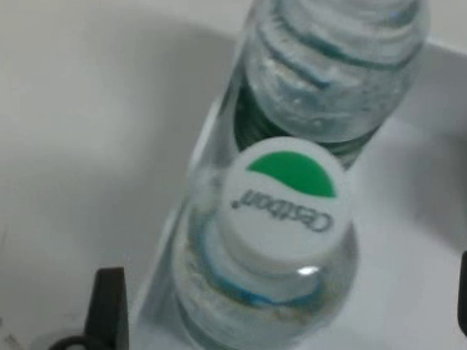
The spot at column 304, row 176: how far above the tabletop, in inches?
It's 7.3 inches up.
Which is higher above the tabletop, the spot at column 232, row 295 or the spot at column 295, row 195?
It's the spot at column 295, row 195.
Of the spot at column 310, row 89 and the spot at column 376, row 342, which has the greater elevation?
It's the spot at column 310, row 89.
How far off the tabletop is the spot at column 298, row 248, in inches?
It's 7.2 inches up.
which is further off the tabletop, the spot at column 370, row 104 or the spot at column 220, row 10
The spot at column 370, row 104 is higher.
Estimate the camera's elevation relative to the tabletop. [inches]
It's 14.0 inches up.
